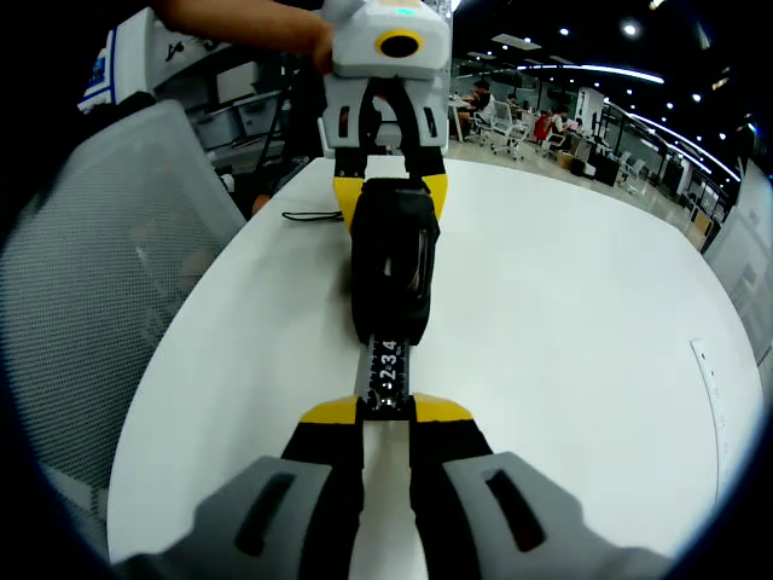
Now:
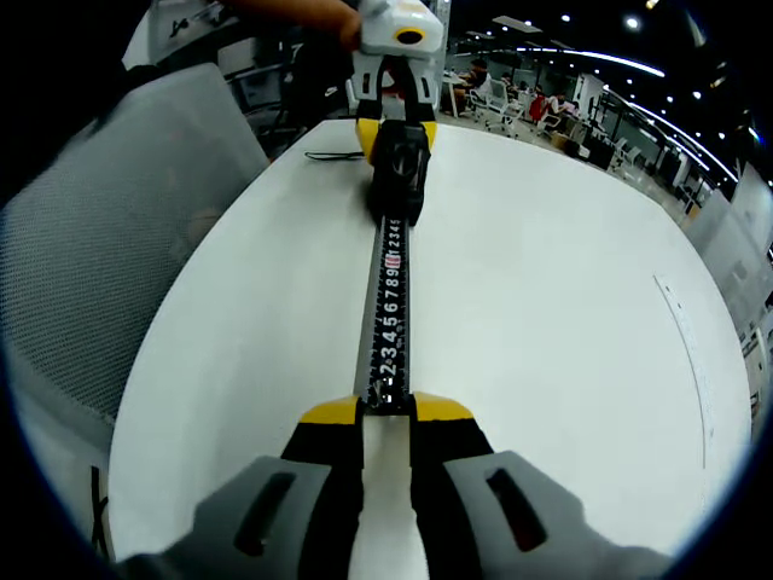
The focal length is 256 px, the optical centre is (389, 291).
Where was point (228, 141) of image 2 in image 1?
[192, 200]
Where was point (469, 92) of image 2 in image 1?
[473, 115]
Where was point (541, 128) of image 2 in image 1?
[546, 148]
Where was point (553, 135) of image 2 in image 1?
[559, 155]
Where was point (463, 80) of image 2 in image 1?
[466, 103]
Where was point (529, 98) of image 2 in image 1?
[533, 118]
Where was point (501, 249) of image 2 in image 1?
[532, 368]
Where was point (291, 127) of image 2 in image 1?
[289, 158]
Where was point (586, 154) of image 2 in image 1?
[592, 171]
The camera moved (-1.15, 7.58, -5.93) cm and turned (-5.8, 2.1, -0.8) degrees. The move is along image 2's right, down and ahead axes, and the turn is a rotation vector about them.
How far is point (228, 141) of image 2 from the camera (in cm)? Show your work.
Match in image 1: (192, 200)
Lens distortion: too large to triangulate
Depth ≈ 25.1 cm
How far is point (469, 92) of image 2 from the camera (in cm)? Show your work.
Match in image 1: (473, 115)
Lens distortion: too large to triangulate
Depth ≈ 292.9 cm
